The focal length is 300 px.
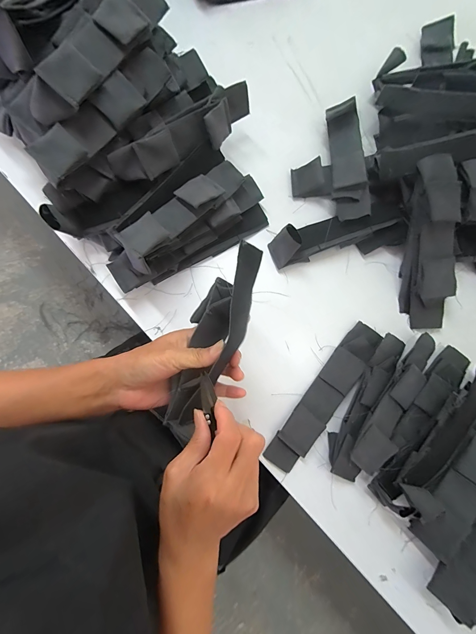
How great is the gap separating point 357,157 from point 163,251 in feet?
1.021

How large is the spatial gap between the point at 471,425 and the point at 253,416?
0.291 m

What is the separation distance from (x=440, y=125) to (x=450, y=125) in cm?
1.3

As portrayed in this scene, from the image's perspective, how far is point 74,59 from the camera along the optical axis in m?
0.318

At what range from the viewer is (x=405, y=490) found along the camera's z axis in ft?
1.203

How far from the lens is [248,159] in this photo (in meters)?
0.484

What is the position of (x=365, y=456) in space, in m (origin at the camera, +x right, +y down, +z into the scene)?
(0.158, 0.174, 0.370)

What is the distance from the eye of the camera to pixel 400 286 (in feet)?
1.469

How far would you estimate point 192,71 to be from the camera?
0.409m

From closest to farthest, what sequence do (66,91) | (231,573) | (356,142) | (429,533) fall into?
(66,91), (429,533), (356,142), (231,573)

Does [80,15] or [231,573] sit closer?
[80,15]

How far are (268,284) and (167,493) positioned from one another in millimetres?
295

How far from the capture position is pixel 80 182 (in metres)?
0.380

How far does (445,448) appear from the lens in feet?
1.258

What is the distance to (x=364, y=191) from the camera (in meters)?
0.426

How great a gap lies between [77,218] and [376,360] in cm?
44.8

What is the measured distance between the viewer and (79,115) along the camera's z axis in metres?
0.349

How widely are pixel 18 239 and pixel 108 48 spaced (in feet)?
4.280

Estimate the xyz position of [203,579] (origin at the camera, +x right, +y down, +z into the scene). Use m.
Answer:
(-0.027, 0.210, 0.238)

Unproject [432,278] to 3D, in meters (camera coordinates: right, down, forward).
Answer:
(0.267, -0.053, 0.409)

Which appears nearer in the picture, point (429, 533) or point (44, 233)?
point (429, 533)

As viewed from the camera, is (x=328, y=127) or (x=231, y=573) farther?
(x=231, y=573)

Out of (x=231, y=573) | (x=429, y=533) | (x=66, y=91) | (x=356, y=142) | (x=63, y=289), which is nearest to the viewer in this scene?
(x=66, y=91)
